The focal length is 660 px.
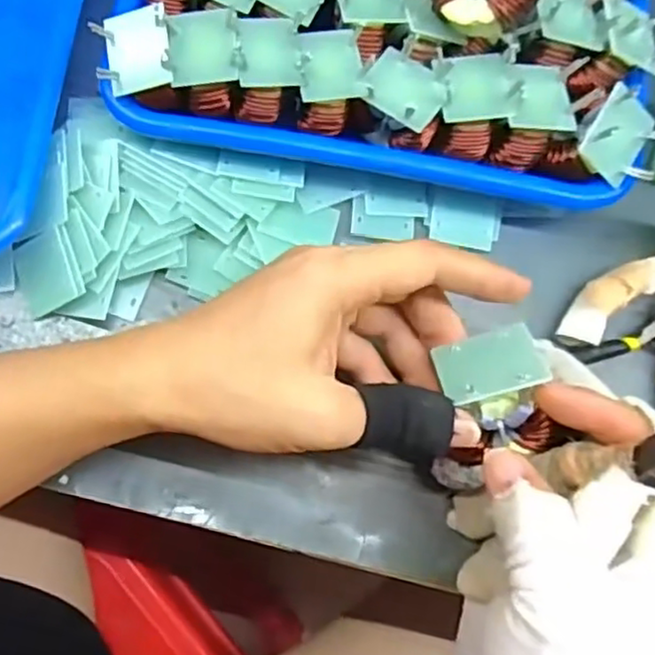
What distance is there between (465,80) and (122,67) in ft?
0.486

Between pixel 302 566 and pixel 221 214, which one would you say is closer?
pixel 221 214

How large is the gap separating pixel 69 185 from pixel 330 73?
12.6cm

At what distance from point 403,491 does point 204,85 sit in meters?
0.200

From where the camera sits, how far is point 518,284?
0.264 m

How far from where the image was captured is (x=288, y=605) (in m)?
1.021

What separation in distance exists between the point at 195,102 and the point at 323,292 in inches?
4.75

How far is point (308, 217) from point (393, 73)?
7.3cm

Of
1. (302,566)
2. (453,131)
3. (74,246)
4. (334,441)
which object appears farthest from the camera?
(302,566)

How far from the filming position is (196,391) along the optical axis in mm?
226

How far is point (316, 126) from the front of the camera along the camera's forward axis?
304 mm

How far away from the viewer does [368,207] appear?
1.071 feet

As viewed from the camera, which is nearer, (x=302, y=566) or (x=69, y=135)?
(x=69, y=135)

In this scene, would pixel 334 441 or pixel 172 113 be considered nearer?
pixel 334 441

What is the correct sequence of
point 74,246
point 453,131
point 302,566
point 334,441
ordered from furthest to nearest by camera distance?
point 302,566, point 453,131, point 74,246, point 334,441

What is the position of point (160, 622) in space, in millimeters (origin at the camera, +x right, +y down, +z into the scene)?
(-136, 233, 523)

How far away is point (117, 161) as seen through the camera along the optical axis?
0.957ft

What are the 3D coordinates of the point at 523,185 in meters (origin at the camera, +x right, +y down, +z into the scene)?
(0.082, -0.065, 0.320)

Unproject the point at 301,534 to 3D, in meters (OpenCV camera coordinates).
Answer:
(-0.014, 0.087, 0.293)

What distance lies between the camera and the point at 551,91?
0.314 m

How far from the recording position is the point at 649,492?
242 mm

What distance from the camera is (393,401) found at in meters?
0.242

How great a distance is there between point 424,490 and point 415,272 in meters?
0.113
